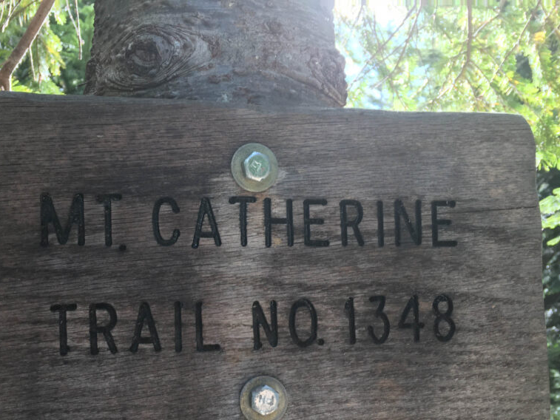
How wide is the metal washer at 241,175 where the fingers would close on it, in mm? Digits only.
27
